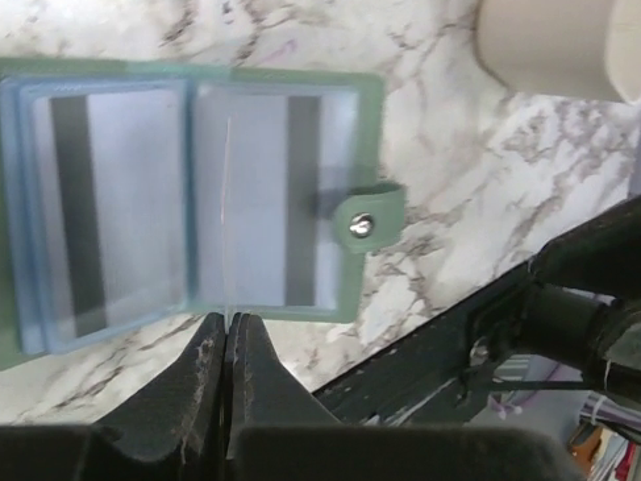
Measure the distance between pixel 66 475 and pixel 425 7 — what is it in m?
0.333

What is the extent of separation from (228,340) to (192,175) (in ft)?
0.379

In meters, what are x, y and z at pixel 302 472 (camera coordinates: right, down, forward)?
(-0.001, 0.013, 0.032)

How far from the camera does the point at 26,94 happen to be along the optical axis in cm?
16.7

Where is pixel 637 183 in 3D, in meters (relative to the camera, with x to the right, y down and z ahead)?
(0.384, -0.069, 0.735)

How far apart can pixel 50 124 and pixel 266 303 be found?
0.110 meters

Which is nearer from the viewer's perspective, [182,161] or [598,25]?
[182,161]

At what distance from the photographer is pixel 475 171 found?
41.7 cm

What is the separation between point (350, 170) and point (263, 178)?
3.3 centimetres

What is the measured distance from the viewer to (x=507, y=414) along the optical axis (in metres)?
0.582

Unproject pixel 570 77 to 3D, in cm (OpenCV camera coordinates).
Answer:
(13.9, -9.2, 33.7)

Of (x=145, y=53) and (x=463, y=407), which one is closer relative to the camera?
(x=145, y=53)

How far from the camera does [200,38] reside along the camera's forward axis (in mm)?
220

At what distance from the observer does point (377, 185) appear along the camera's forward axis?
0.231 m

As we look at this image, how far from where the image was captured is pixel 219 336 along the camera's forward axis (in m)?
0.120

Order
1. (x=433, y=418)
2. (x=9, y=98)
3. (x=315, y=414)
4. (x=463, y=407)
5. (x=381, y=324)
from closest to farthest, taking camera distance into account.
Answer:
(x=315, y=414)
(x=9, y=98)
(x=381, y=324)
(x=433, y=418)
(x=463, y=407)

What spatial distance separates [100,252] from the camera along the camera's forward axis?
0.648 feet

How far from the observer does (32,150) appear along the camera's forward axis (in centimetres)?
17.4

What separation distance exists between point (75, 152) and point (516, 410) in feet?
1.744

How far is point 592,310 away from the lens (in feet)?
1.615

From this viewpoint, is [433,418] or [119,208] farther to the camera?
[433,418]

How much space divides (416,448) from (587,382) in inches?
19.59

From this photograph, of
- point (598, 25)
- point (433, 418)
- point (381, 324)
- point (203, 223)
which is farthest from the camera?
point (433, 418)
